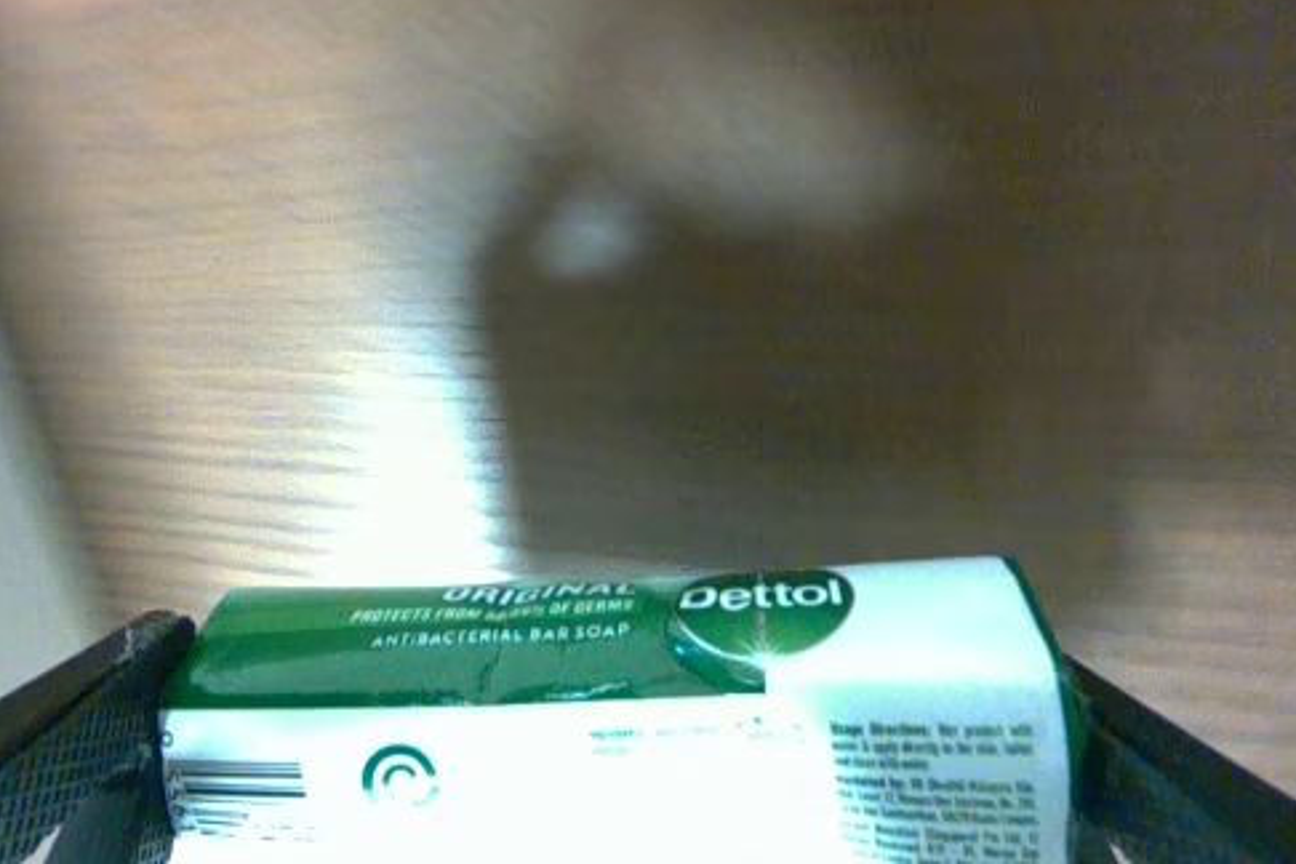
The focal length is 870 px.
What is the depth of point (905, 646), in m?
0.072
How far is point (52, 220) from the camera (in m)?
0.144
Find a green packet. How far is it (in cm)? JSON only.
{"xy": [801, 716], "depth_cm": 7.1}
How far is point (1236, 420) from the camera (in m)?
0.104
